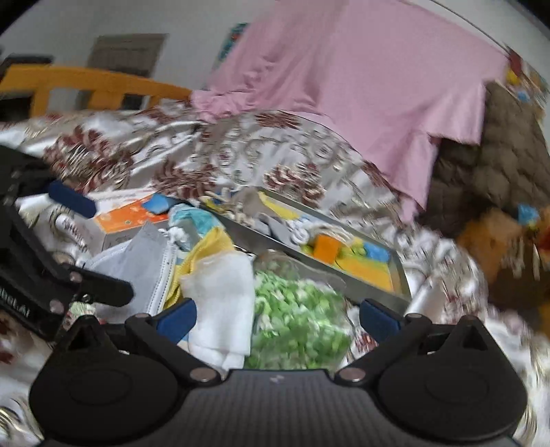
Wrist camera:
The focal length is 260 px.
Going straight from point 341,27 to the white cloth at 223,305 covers 52.6 in.
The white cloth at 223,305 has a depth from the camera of 8.0 in.
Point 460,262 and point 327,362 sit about 15.9 in from each other.
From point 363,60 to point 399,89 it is 8.7 in.
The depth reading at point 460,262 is 17.1 in.
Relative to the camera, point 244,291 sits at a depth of 8.1 in.
